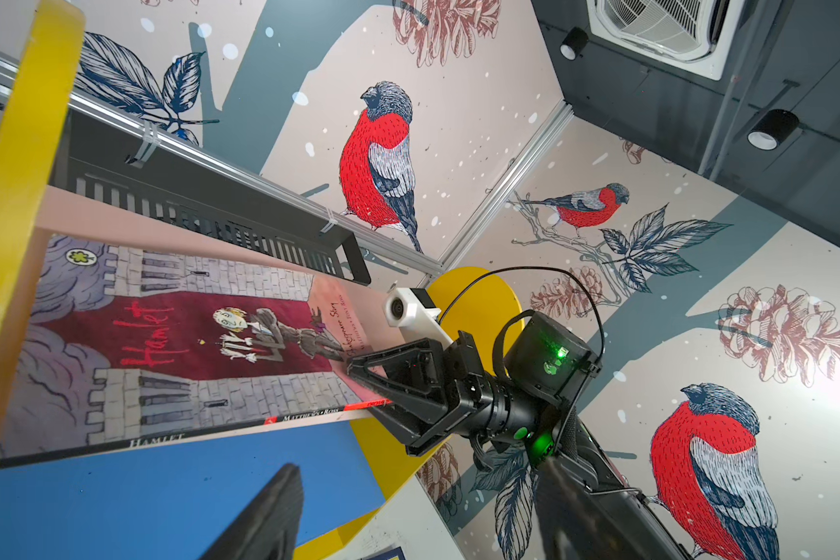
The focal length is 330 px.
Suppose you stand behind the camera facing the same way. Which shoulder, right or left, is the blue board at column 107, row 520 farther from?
Right.
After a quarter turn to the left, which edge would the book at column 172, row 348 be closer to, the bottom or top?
Bottom.
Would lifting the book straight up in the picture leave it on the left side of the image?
Yes.
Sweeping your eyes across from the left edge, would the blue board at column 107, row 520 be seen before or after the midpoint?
Before.
